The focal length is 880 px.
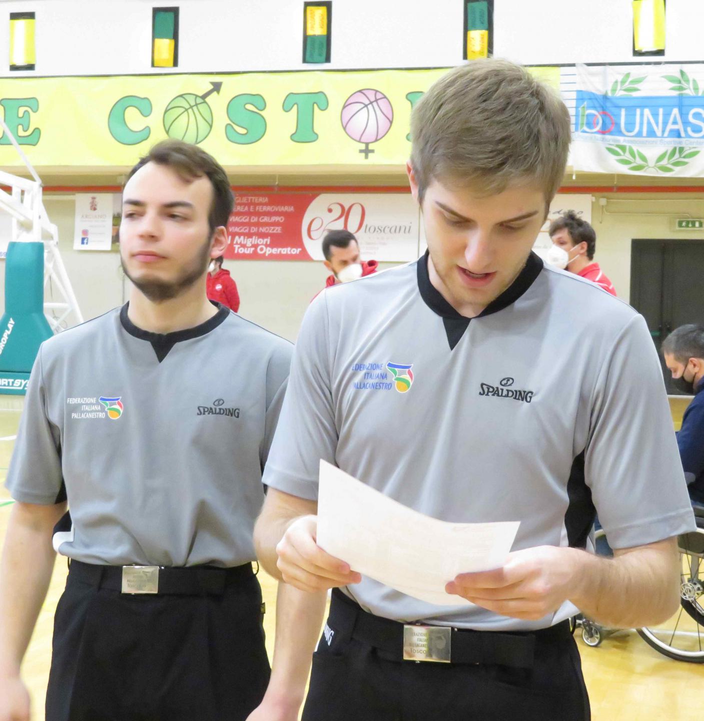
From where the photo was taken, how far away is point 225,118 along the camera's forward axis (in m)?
10.9

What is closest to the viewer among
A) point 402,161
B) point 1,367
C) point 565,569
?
point 565,569

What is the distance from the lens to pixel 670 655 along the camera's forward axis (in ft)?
12.4

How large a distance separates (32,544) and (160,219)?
689 millimetres

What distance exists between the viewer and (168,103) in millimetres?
11055

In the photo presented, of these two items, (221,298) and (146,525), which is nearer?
(146,525)

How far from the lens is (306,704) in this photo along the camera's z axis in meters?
1.33

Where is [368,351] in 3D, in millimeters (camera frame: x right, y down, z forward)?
(24, -13, 1253)

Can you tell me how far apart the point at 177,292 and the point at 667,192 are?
11.4 metres

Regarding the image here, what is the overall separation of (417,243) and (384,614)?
11.3m

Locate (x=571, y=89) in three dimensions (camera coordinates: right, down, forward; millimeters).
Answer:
(2497, -3087, 10016)

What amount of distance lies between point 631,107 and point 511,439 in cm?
965

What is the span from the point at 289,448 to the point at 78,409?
2.00 ft

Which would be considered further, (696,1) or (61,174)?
(61,174)

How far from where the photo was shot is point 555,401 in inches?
46.1

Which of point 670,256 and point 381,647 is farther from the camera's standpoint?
point 670,256

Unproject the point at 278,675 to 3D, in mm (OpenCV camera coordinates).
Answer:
(-117, 505, 1412)

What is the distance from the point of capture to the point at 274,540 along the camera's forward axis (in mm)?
1230

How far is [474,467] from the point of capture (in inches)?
46.6

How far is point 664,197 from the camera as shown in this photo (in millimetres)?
11945

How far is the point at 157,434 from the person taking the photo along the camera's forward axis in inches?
66.3

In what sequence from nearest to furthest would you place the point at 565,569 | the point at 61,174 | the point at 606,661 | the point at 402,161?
the point at 565,569
the point at 606,661
the point at 402,161
the point at 61,174

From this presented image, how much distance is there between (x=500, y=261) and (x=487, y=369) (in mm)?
149
